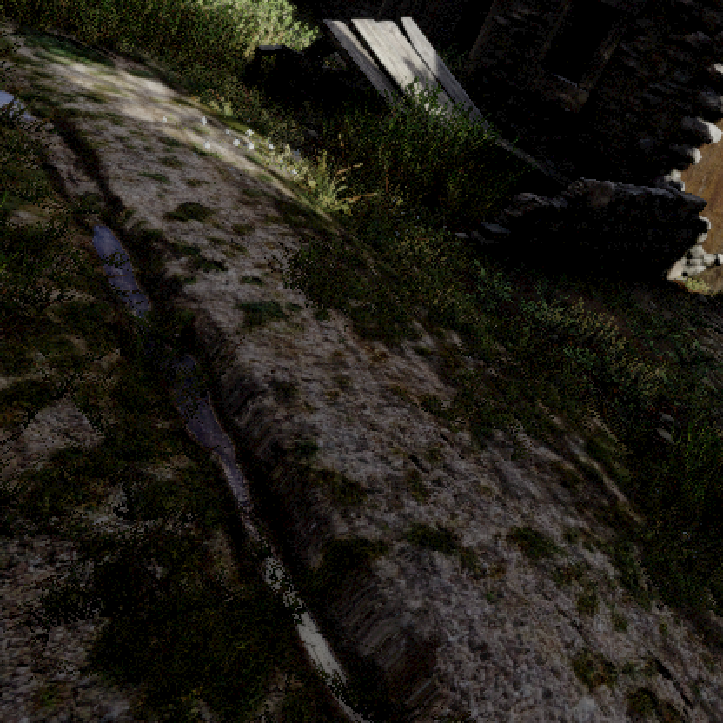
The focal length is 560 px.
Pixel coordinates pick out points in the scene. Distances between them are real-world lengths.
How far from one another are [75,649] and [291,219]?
287 centimetres

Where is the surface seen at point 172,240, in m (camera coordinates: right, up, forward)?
(-1.01, 0.64, 3.09)

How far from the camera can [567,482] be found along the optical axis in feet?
8.35

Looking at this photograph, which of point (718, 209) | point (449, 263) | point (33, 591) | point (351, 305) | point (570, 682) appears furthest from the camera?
point (718, 209)

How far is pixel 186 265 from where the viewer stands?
2.96 meters

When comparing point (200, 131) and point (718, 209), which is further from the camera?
point (718, 209)

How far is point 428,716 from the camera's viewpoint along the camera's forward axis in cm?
157

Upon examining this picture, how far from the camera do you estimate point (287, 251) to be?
3.22 m

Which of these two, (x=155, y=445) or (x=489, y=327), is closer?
(x=155, y=445)

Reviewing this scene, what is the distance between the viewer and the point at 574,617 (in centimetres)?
197

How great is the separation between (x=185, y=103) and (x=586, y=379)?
12.5 feet

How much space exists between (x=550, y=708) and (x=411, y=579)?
1.93ft

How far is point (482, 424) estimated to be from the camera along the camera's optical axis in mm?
2684

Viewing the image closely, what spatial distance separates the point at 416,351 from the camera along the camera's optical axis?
300 centimetres

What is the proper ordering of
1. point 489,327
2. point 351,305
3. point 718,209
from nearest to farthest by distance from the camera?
point 351,305 < point 489,327 < point 718,209

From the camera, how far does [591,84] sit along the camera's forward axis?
693cm

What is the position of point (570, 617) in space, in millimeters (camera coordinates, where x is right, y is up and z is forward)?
(777, -950, 1969)

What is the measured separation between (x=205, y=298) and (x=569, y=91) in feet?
20.7

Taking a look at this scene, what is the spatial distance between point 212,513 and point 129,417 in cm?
50

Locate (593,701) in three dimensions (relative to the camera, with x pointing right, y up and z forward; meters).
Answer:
(0.77, -1.13, 1.74)

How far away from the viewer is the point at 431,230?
15.0ft

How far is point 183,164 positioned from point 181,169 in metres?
0.09
